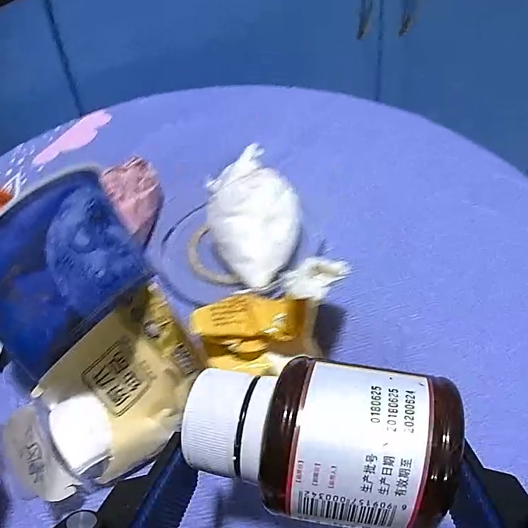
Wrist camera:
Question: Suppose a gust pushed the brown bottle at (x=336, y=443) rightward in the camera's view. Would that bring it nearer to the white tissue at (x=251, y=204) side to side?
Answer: no

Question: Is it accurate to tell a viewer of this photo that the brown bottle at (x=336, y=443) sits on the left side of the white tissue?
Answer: no

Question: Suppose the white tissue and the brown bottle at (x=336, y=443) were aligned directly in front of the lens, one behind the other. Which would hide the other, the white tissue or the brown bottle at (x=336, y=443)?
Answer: the brown bottle

